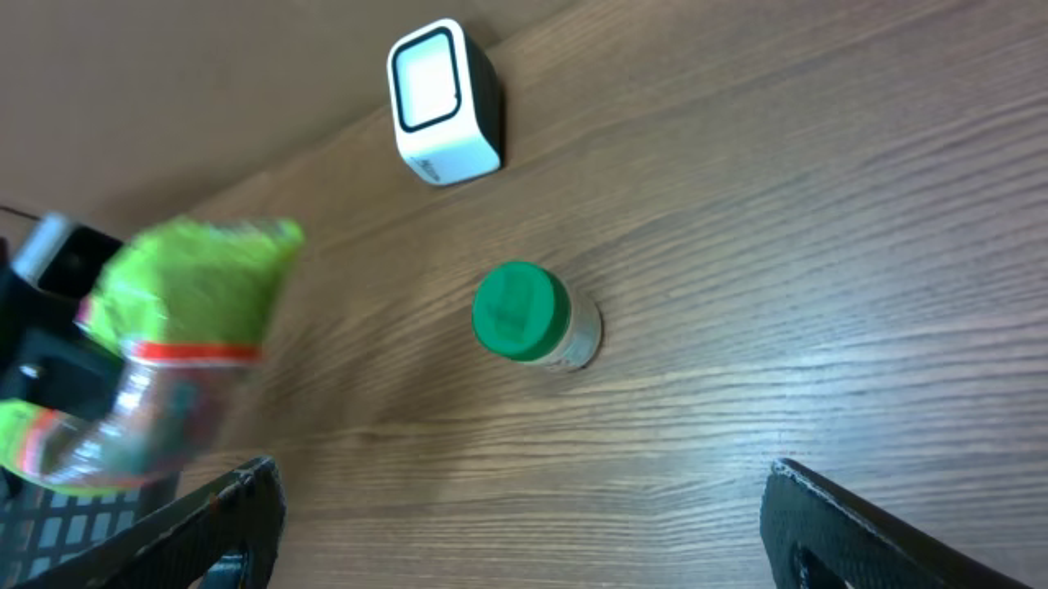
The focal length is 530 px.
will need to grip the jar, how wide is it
0.060 m

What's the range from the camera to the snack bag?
0.237 m

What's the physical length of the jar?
0.099 m

